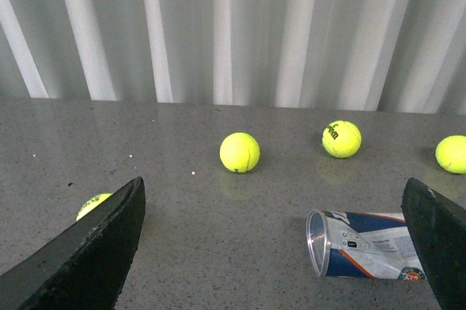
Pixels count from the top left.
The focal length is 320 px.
Operator: Give the pixel coordinates of a can.
Robot: (x=365, y=255)
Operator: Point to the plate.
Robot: I can't tell, because I don't see any plate.
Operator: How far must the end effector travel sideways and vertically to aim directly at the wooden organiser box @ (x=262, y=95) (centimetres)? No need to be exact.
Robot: The camera can't see the wooden organiser box from here.
